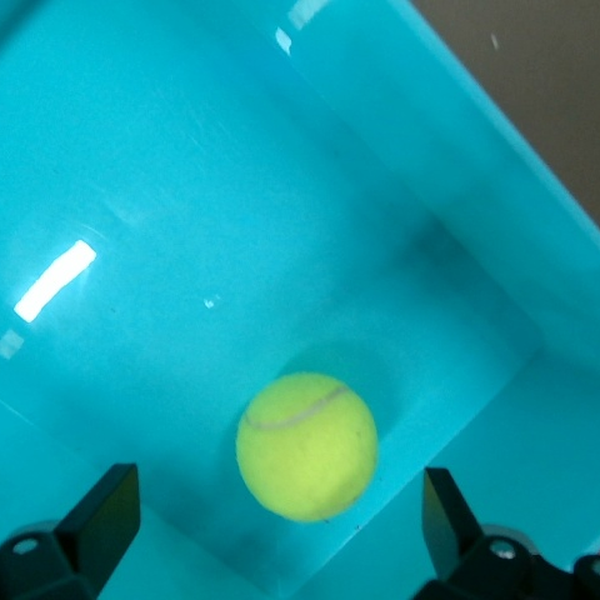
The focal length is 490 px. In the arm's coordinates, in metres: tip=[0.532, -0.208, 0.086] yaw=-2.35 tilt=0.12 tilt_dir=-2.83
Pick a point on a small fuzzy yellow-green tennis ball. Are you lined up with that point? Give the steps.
Small fuzzy yellow-green tennis ball: pixel (306, 440)
Spot straight below the gripper: (278, 404)
Error right in the picture ≈ 0.011 m
Error up in the picture ≈ -0.013 m
Picture right, in the arm's axes = (cos(yaw), sin(yaw)) = (cos(-2.35), sin(-2.35)) = (-0.703, -0.711)
Picture up, in the arm's axes = (-sin(yaw), cos(yaw)) = (0.711, -0.703)
Move = error right × picture right + error up × picture up = 0.011 × (-0.703, -0.711) + (-0.013) × (0.711, -0.703) = (-0.017, 0.001) m
Goal = tip + move = (0.532, -0.208) + (-0.017, 0.001) = (0.515, -0.207) m
Length of the move = √((-0.017)² + 0.001²) = 0.017 m
Lined up (within 0.02 m)? 0.017 < 0.02, so yes
